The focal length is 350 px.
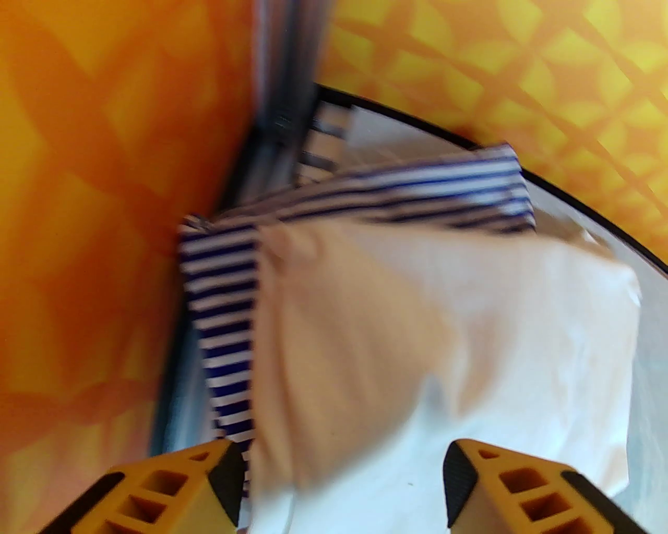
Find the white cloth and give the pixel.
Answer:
(417,323)

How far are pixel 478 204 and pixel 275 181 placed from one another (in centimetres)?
13.1

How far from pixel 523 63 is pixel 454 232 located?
0.398 ft

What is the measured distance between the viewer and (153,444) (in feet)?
0.548

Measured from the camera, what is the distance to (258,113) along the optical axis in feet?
0.694

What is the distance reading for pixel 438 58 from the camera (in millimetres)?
178

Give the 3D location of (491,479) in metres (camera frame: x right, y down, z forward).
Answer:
(0.036, 0.046, 0.062)

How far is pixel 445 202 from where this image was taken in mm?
205

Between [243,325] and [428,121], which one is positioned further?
[428,121]

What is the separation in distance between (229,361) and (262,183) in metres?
0.114

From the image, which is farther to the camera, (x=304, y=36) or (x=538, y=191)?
(x=538, y=191)

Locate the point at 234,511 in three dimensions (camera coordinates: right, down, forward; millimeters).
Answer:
(-28, 64, 76)

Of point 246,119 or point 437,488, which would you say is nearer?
point 437,488

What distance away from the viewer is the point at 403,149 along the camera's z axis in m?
0.228

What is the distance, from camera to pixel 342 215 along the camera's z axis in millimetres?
194

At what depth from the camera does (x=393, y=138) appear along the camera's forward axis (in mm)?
229

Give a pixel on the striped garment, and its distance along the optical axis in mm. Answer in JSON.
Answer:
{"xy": [224, 334], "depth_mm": 165}

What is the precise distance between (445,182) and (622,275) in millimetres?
177

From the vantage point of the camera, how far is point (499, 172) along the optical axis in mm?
210
